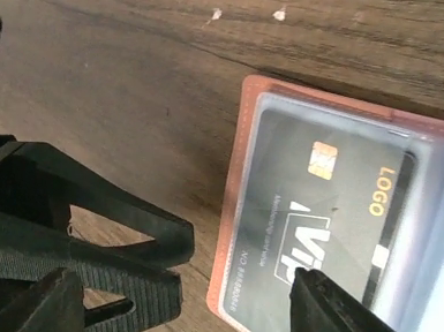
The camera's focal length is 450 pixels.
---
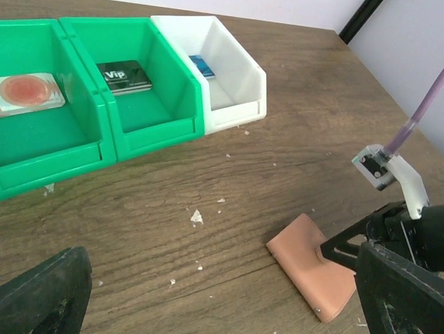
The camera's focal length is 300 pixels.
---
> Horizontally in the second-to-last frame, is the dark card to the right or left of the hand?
right
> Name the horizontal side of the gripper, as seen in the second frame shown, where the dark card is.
left
